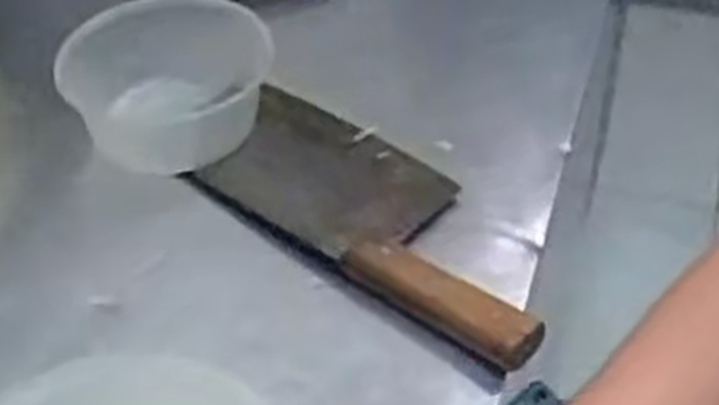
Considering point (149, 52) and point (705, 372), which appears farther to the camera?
point (149, 52)

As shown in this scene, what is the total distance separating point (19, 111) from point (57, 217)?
4.53 inches

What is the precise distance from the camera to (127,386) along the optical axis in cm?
62.6

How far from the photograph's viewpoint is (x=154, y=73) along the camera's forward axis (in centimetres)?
90.7

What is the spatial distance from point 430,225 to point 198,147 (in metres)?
0.166

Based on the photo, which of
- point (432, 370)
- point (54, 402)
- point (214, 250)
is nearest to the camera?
point (54, 402)

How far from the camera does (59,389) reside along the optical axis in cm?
60.8

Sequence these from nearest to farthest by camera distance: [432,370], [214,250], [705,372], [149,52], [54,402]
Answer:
1. [705,372]
2. [54,402]
3. [432,370]
4. [214,250]
5. [149,52]

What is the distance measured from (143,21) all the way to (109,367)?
0.346 metres

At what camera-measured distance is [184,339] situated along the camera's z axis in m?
0.753

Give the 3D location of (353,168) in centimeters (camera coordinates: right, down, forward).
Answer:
(-0.5, -2.3, 83.8)

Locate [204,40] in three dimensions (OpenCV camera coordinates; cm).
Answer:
(-11.4, -11.9, 91.3)

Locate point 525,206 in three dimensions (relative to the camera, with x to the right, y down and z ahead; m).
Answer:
(0.106, 0.002, 0.823)

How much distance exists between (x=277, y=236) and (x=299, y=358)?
10.9 cm

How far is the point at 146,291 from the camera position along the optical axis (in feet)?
2.561

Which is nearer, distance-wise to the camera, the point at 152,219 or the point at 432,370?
the point at 432,370

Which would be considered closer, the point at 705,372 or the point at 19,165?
the point at 705,372

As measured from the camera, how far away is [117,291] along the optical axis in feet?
2.562

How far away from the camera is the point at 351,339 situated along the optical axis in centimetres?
73.4

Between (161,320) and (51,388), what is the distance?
164 mm

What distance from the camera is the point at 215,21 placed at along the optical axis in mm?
916

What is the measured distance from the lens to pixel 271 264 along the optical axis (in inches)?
30.91

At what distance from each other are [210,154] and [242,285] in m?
0.110
